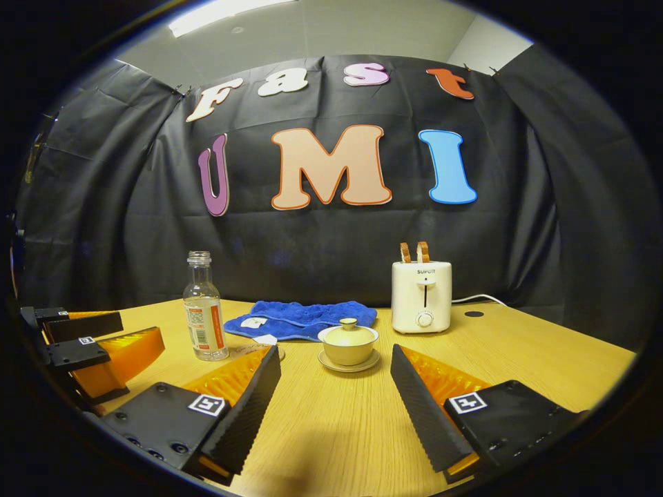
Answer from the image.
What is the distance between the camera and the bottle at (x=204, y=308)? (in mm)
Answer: The bottle at (x=204, y=308) sits about 291 millimetres away.
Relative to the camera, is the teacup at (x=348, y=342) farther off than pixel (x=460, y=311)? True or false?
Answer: false
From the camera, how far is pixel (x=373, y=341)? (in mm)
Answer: Pixel (x=373, y=341) sits about 287 millimetres away.
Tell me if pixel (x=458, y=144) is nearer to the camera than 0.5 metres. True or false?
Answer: false
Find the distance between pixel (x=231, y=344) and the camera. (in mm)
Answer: About 374 millimetres.
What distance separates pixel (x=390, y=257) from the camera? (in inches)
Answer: It's roughly 26.1 inches from the lens.
